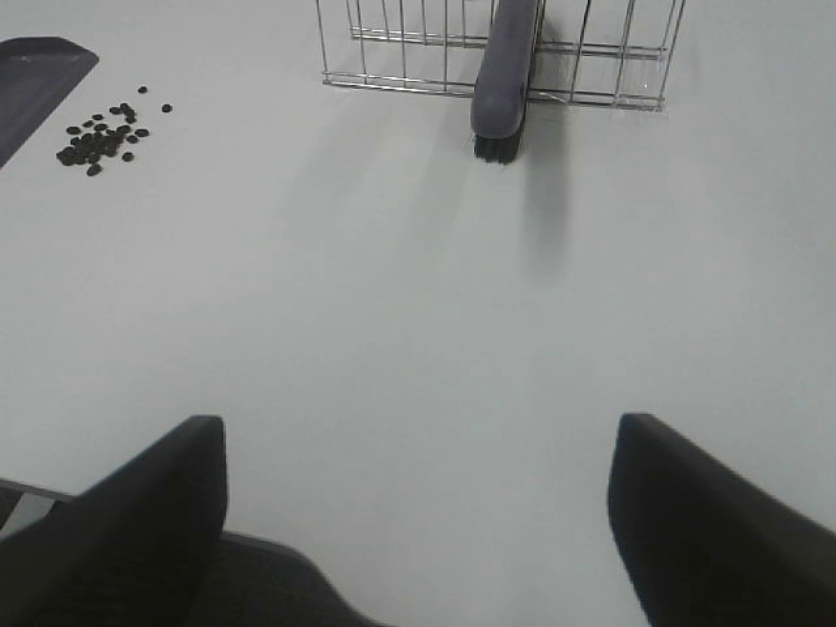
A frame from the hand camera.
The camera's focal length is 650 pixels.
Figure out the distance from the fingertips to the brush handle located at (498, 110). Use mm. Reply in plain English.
The gap from the gripper tips to the brush handle located at (498, 110) is around 259 mm.
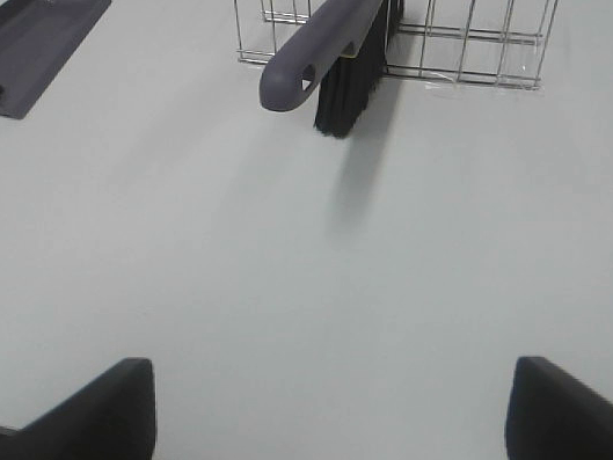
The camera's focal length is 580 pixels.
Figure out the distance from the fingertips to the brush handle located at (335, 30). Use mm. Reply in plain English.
The gap from the gripper tips to the brush handle located at (335, 30) is around 333 mm.
